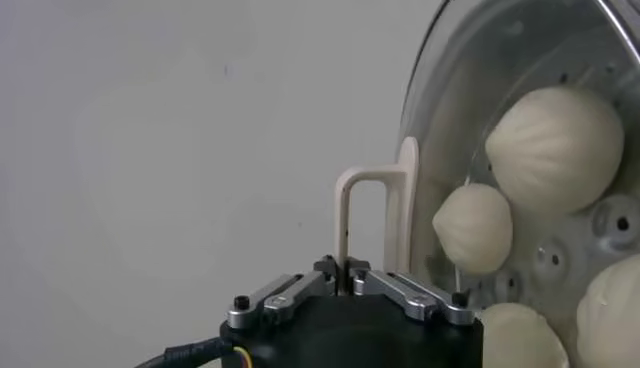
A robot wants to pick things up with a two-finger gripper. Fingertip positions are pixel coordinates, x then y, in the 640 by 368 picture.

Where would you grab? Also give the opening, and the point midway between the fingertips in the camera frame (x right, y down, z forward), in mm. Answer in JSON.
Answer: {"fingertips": [[545, 221], [566, 77]], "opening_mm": 89, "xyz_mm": [144, -23, 201]}

